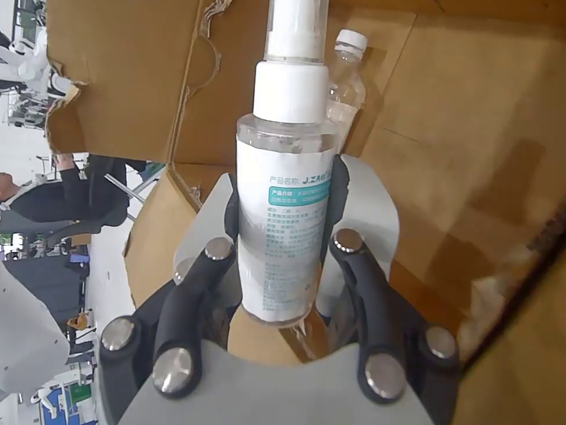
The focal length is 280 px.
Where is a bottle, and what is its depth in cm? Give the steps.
Position in the image: (287, 142)
Endpoints: (236, 145), (337, 145)
Span in pixels = 337 - 236 = 101 px
Real span ≈ 3.9 cm
Depth = focal length · real span / span in pixels = 280 · 3.9 / 101 = 10.8 cm
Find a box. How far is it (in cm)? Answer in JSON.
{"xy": [503, 7], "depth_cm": 18.8}
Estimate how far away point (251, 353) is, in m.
0.161
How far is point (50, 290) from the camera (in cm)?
413.1
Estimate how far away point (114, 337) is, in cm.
6.6
